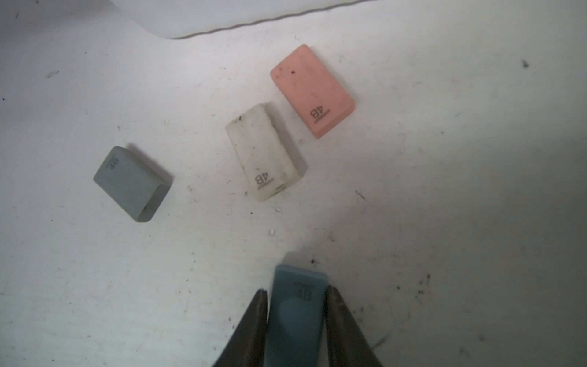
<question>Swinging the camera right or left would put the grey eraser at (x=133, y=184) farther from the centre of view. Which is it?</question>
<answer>right</answer>
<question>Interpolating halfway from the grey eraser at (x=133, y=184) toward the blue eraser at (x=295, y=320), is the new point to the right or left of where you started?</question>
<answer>right</answer>
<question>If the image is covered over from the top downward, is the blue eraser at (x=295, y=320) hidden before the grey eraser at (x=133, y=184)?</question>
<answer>no</answer>
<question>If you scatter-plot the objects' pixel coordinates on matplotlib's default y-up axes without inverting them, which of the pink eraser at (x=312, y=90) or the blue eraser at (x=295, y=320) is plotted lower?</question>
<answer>the pink eraser</answer>
